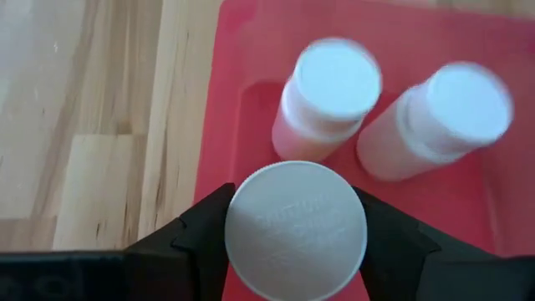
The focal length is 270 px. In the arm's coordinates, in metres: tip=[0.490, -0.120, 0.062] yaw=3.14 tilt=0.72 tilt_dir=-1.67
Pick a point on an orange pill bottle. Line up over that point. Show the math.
Orange pill bottle: pixel (297, 228)
Spot straight below the gripper: (294, 200)
Offset right in the picture: about -0.004 m
Offset up in the picture: about -0.014 m
Picture right, in the arm's axes = (cos(yaw), sin(yaw)) = (cos(3.14), sin(3.14)) = (-1.000, 0.002)
Picture up, in the arm's axes = (-sin(yaw), cos(yaw)) = (-0.002, -1.000)
Move = offset right * picture right + offset up * picture up = -0.004 * (-1.000, 0.002) + (-0.014) * (-0.002, -1.000) = (0.004, 0.014) m
Goal = tip + move = (0.490, -0.120) + (0.004, 0.014) = (0.494, -0.106) m
Distance to move = sqrt(0.004^2 + 0.014^2) = 0.015 m
Lined up before moving (within 0.02 m)? 0.015 < 0.02, so yes
